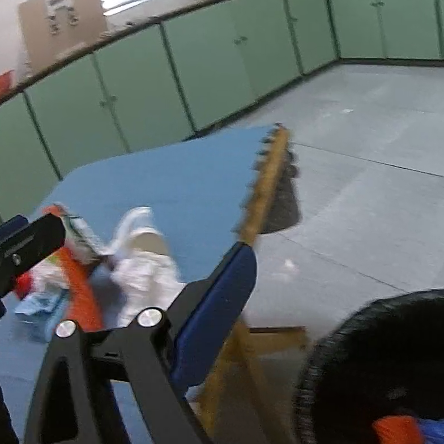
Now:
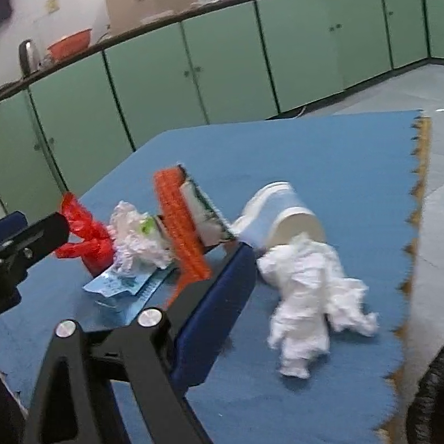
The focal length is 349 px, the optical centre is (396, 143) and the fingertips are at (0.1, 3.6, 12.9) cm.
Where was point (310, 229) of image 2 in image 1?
[152, 244]
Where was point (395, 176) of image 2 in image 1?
[235, 193]
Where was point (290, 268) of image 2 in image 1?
[127, 276]
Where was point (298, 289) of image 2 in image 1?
[133, 291]
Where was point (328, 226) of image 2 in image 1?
[184, 239]
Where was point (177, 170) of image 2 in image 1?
[55, 208]
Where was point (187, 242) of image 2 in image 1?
[71, 265]
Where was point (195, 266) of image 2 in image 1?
[79, 286]
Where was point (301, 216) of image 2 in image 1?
[146, 235]
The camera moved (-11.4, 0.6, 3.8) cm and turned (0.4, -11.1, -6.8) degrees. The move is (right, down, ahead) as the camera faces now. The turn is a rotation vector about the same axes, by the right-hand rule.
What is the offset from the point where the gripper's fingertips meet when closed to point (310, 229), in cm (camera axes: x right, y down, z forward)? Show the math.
Same point in image 1: (152, 244)
Lens distortion: too large to triangulate
Estimated depth ≈ 25.9 cm
Right of the camera ≈ -6.7 cm
Down from the camera ≈ 6.6 cm
Offset = (right, down, depth) - fingertips = (-6.7, 6.6, 25.9) - (0.1, 3.6, 12.9) = (-6.8, 3.0, 13.0) cm
Would the fingertips close on that exact spot? no
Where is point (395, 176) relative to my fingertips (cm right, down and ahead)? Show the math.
Same point in image 1: (235, 193)
Lens distortion: too large to triangulate
Estimated depth ≈ 35.8 cm
Right of the camera = (x - centre x) × depth / focal length = (395 - 396) × 35.8 / 349 = -0.1 cm
Down from the camera = (y - centre y) × depth / focal length = (176 - 143) × 35.8 / 349 = 3.4 cm
Offset = (right, down, depth) - fingertips = (-0.1, 3.4, 35.8) - (0.1, 3.6, 12.9) = (-0.2, -0.2, 22.9) cm
Would the fingertips close on that exact spot? no
